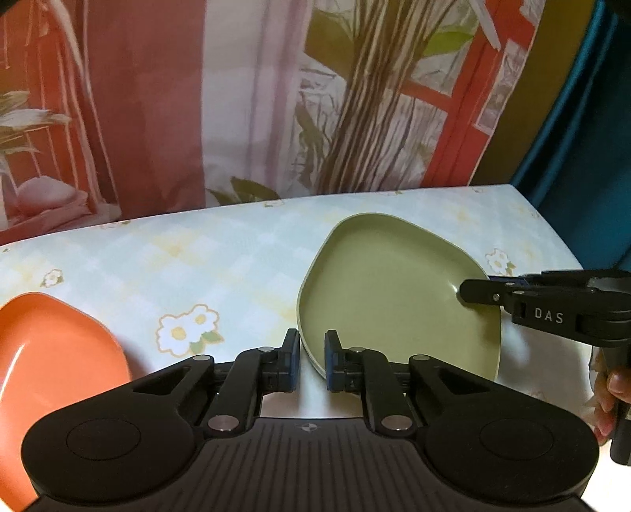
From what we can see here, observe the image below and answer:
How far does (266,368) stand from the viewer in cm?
9.3

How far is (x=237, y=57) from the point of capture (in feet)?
0.668

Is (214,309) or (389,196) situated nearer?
(214,309)

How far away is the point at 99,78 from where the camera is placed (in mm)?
169

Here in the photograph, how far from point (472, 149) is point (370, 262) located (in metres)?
0.275

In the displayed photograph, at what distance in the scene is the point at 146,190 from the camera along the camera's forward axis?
0.280m

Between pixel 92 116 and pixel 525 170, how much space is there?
2.360ft

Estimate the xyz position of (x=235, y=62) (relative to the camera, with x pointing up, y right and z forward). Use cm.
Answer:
(16.9, -6.2, 20.7)

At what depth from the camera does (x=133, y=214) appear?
29.6cm

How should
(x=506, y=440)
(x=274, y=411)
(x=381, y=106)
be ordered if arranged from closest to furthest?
(x=506, y=440) < (x=274, y=411) < (x=381, y=106)

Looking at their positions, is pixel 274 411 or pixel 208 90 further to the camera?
pixel 208 90

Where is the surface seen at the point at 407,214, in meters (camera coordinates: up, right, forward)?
(0.044, 0.104, 0.287)

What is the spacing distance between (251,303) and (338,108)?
204 mm

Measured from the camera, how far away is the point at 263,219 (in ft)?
0.829

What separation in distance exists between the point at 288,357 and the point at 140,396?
0.054 metres

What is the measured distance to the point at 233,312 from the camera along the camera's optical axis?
0.185m

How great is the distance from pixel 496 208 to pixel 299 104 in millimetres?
285

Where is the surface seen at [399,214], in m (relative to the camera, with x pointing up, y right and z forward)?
(0.044, 0.094, 0.286)

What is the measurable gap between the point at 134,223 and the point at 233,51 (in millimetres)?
174

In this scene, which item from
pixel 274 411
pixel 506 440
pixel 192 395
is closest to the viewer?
pixel 506 440

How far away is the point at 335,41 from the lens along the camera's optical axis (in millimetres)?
209

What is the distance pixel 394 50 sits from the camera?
0.221m

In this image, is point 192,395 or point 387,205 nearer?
point 192,395
